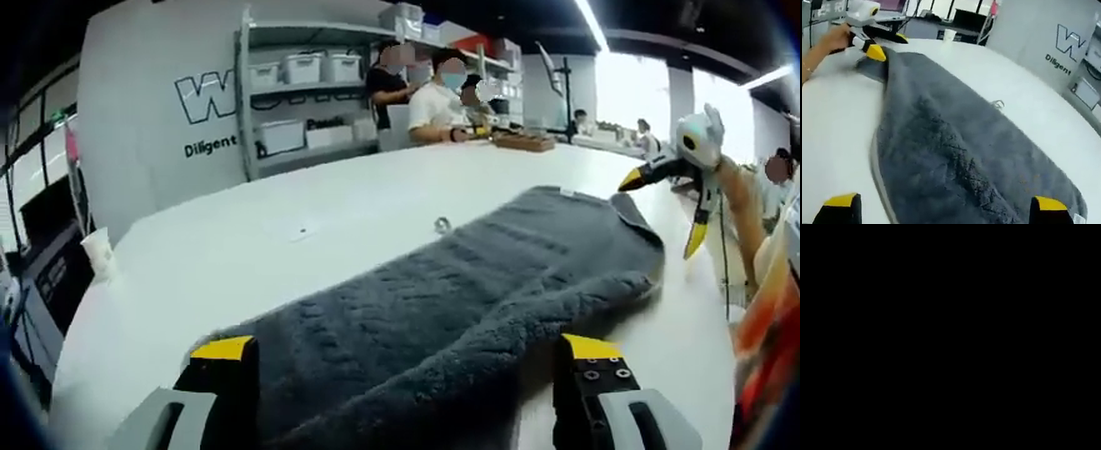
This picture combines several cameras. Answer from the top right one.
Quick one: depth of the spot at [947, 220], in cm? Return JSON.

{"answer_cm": 13.4}

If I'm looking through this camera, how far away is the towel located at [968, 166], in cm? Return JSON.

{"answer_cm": 18.0}

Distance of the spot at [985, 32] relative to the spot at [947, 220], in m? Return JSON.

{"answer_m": 3.012}

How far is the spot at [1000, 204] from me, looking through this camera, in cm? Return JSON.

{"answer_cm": 15.2}

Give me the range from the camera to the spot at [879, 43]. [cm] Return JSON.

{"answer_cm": 58.9}

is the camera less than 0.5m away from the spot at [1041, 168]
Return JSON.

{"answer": true}

